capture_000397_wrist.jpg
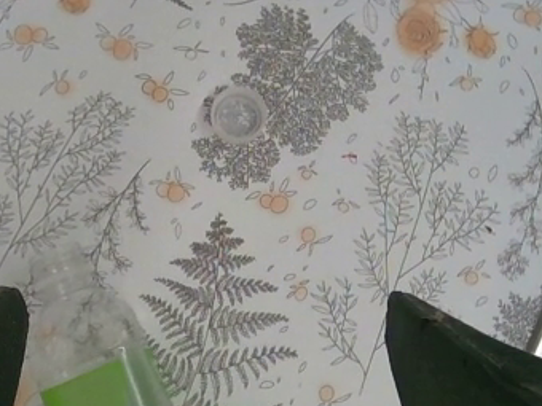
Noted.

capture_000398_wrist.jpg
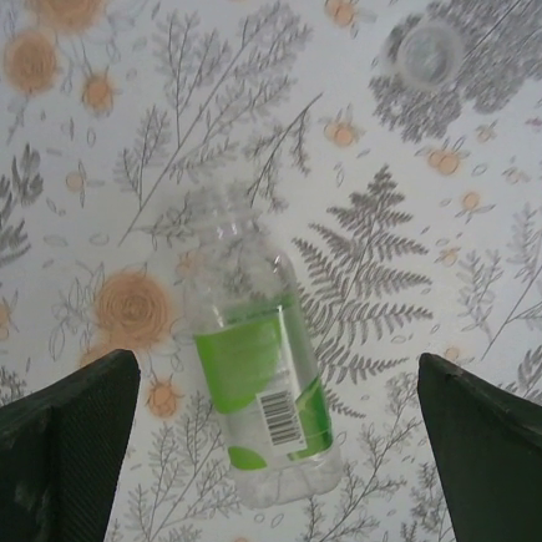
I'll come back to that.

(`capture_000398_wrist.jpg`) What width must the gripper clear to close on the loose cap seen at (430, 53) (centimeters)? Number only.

3.3

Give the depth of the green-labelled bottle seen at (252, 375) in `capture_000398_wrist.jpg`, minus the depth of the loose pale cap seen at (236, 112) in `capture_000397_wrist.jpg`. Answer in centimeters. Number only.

-14.4

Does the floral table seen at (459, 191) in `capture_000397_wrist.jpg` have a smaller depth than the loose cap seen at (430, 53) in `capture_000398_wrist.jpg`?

no

